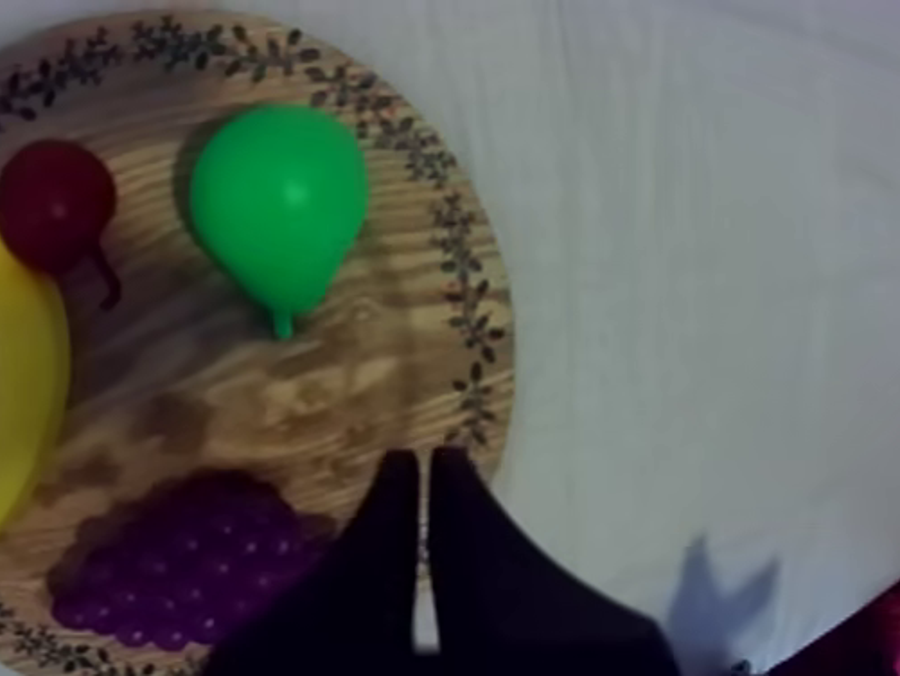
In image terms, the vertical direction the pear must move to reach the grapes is down.
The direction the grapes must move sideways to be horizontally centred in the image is right.
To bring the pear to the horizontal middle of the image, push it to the right.
